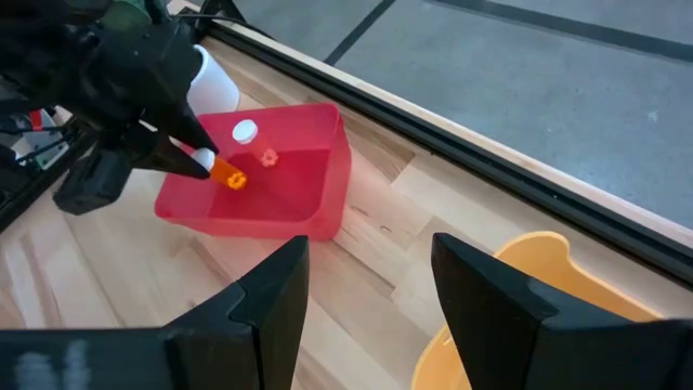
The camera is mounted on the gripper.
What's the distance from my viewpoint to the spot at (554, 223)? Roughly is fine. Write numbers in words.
twenty-nine centimetres
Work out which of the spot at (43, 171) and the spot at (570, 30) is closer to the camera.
the spot at (43, 171)
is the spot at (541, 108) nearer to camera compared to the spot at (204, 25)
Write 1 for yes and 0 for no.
0
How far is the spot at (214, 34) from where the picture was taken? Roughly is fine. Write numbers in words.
fifty-seven centimetres
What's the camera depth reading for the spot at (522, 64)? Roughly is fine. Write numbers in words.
one hundred thirty-four centimetres
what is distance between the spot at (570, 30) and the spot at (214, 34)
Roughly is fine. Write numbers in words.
one hundred thirty-seven centimetres
